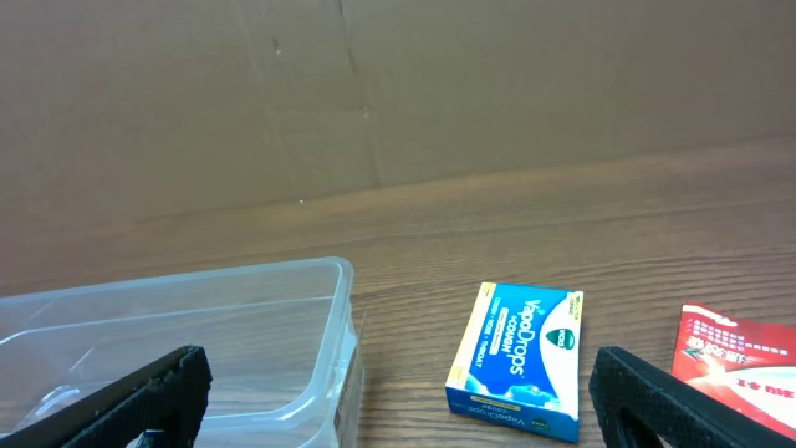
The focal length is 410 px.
Measured left/right from the fingertips, the container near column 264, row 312 sits 10.6 cm to the left.
For the fingertips to be even with the red packet, the arm must advance 11.3 cm.
I need to move sideways to line up with the red packet, and the move is 20.4 cm to the right.
